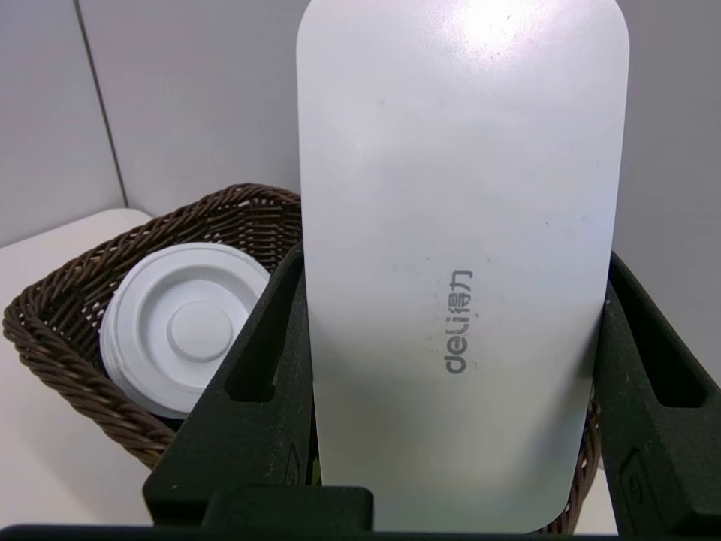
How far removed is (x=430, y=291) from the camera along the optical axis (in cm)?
9.8

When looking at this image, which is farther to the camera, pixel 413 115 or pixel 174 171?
pixel 174 171

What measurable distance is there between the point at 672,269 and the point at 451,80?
0.696 ft

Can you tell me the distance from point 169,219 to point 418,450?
0.930 feet

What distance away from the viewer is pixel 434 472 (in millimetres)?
111

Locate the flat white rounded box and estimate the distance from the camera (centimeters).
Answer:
(464, 188), 9.2 centimeters

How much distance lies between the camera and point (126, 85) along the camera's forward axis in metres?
0.471

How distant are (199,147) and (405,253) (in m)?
0.398

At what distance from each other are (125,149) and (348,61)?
499mm

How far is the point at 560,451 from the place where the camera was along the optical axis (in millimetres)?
108

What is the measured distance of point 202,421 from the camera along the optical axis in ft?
0.250

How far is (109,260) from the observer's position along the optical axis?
1.017 feet

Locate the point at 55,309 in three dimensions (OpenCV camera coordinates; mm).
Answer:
(-169, 22, 285)

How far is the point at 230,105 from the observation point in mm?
402

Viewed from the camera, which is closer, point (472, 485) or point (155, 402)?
point (472, 485)

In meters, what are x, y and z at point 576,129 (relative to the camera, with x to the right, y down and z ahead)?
(0.041, -0.026, 0.088)

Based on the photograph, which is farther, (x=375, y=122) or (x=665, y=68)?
(x=665, y=68)

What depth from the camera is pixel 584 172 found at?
0.295 ft
